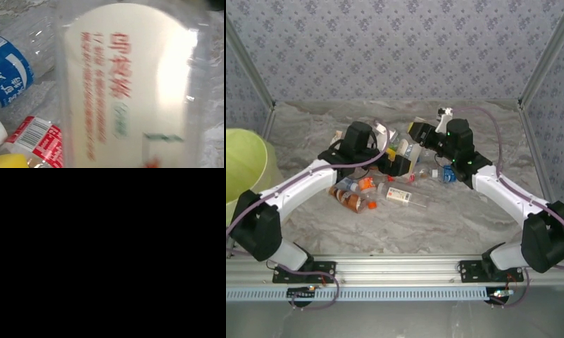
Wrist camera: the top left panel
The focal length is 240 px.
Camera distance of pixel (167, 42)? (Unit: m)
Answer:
Around 0.075 meters
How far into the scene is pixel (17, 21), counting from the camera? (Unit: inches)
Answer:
Around 11.3 inches
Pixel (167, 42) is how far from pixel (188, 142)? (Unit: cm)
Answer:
Around 3.7 centimeters
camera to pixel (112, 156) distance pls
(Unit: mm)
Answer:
Around 86 millimeters
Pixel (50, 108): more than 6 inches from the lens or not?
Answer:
Yes
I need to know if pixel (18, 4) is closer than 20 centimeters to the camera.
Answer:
No
